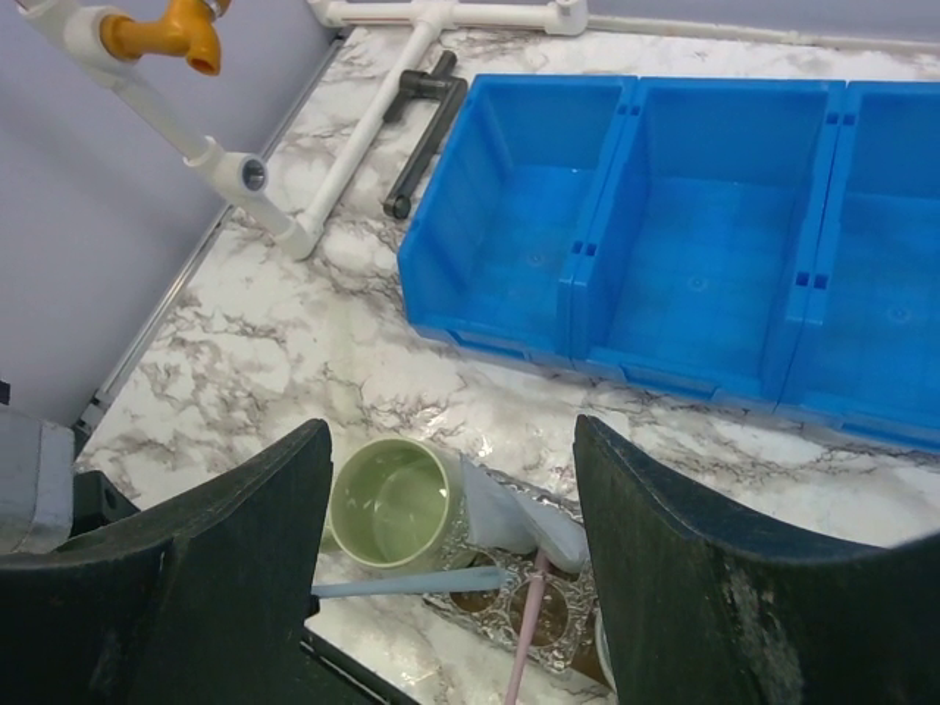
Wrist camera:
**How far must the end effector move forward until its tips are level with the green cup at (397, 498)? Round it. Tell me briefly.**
14 centimetres.

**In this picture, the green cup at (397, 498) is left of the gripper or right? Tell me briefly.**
Left, I think.

